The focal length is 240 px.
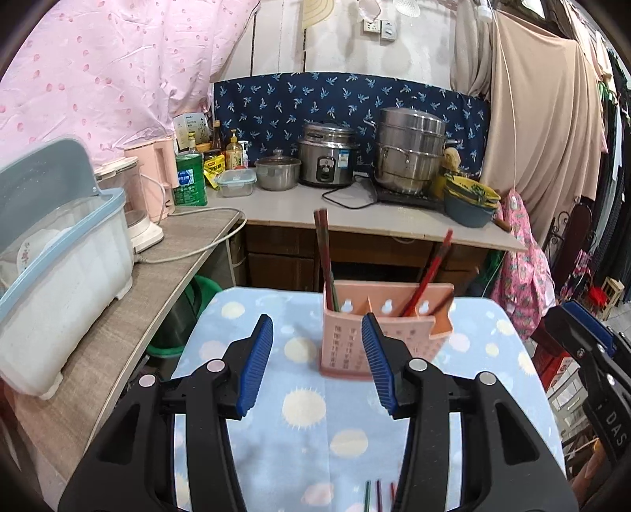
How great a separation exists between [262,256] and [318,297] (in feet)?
1.574

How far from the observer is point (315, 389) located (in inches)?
12.85

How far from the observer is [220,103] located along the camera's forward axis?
3.392ft

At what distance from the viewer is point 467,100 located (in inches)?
34.25

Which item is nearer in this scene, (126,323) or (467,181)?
(126,323)

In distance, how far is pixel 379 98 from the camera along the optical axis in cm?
96.3

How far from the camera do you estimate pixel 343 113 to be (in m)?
1.029

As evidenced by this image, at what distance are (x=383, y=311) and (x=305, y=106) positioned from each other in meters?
1.072

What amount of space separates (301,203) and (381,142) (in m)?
0.389

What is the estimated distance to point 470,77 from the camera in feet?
2.675

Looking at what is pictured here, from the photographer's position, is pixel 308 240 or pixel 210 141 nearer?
pixel 308 240

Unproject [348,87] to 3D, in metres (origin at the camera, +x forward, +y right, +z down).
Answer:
(0.948, 0.152, -0.804)

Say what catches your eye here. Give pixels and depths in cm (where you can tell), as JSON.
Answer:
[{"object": "pink plastic utensil holder", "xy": [385, 327]}, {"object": "wooden side counter", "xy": [130, 315], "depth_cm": 32.8}, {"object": "rice cooker", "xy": [327, 158], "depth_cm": 89.8}, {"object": "back counter", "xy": [355, 213], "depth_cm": 79.2}, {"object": "kettle", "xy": [152, 185], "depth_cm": 54.5}, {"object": "white dish box", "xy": [59, 268]}]

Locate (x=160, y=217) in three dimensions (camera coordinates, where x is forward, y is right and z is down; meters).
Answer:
(0.549, -0.418, -0.103)

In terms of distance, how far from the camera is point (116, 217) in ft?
0.978

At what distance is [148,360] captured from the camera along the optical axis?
495 mm

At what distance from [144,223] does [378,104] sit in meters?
1.094

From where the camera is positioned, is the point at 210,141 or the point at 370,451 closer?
the point at 370,451
